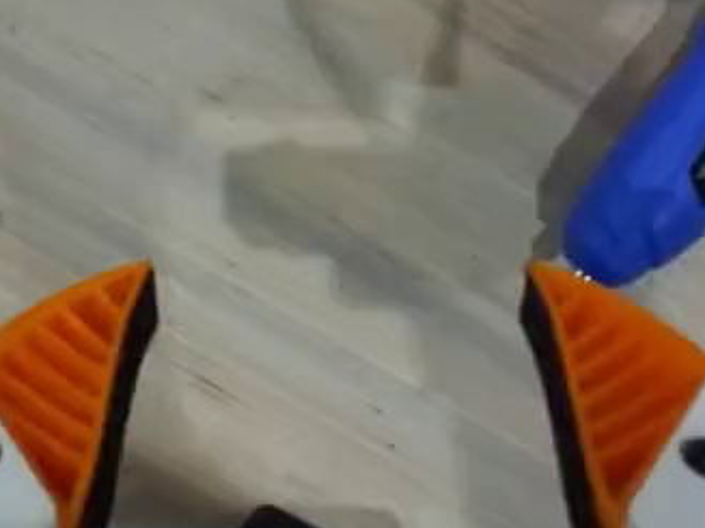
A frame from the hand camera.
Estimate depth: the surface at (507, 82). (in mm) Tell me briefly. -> Around 317 mm.
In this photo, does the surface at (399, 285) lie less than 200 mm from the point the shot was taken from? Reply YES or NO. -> NO
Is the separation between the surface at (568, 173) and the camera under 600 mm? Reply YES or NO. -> YES
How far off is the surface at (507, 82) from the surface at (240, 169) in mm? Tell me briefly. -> It's about 117 mm.
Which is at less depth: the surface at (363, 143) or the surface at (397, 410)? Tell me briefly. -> The surface at (363, 143) is in front.
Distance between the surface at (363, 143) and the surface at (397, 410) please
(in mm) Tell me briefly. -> approx 132 mm
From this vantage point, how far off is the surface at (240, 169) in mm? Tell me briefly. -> Somewhere near 337 mm.
